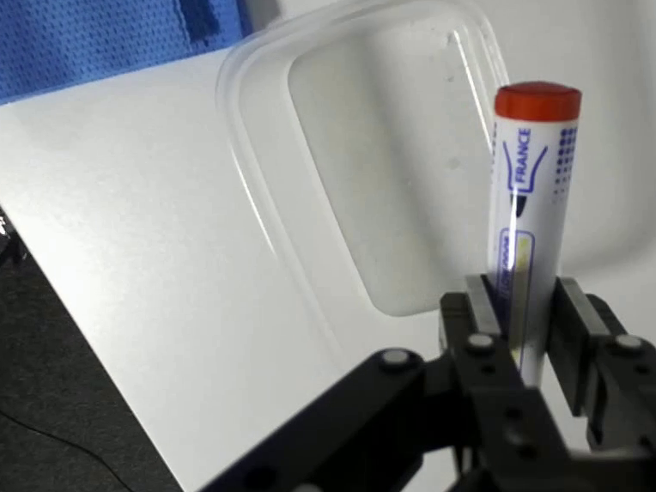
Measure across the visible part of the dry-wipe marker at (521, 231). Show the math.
Actual span: about 1.7 cm
Endpoints: (489, 227), (561, 236)
Span in pixels = sqrt((561 - 489)^2 + (236 - 227)^2) = 73 px
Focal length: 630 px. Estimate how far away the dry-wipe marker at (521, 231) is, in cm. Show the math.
Depth = focal length * actual span / span in pixels = 630 * 1.7 / 73 = 14.7 cm
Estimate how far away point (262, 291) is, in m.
0.336
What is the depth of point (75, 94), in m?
0.296
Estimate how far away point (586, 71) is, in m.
0.281
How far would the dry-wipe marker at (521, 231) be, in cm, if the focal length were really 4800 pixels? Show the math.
Depth = focal length * actual span / span in pixels = 4800 * 1.7 / 73 = 111.8 cm
